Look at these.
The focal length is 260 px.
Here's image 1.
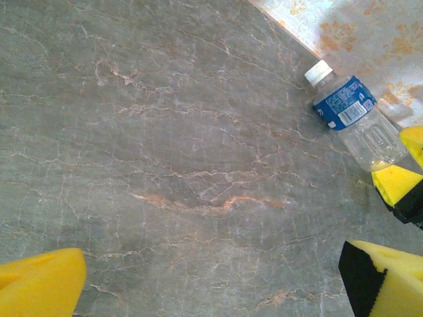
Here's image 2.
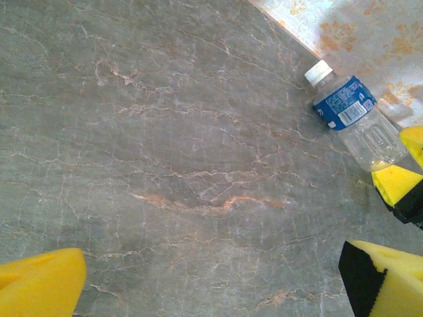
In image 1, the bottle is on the right.
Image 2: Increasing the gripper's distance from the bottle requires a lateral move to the left.
